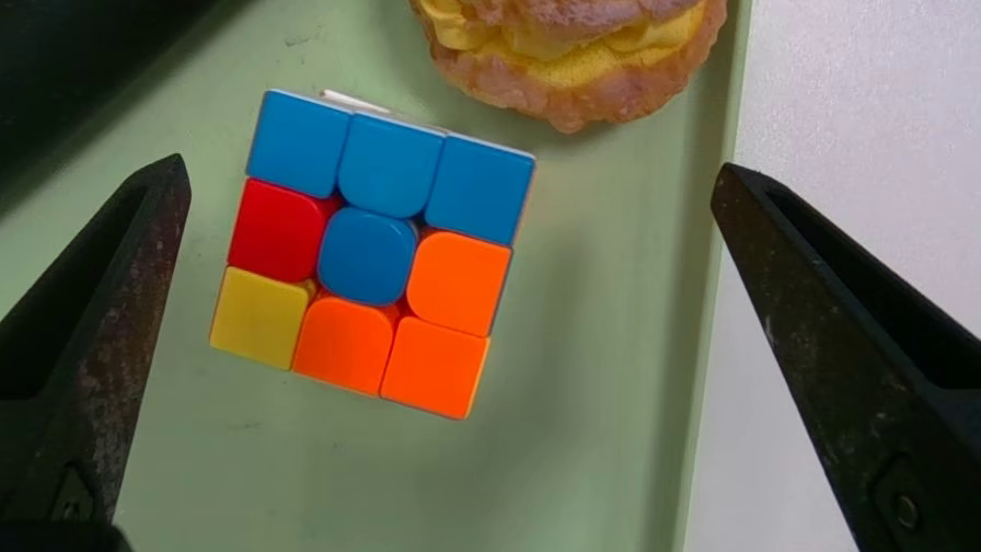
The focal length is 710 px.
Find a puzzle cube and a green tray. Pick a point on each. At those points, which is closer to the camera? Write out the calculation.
Puzzle cube: at (372, 250), depth ≈ 14.1 cm
Green tray: at (577, 464), depth ≈ 19.7 cm
Compare the depths: 14.1 < 19.7
Answer: puzzle cube
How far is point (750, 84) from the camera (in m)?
0.182
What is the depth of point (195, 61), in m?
0.197
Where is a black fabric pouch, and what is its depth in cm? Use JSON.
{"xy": [30, 15], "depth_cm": 16.1}
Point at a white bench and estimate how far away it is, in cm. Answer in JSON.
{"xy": [907, 81], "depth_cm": 17.7}
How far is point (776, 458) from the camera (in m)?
0.192
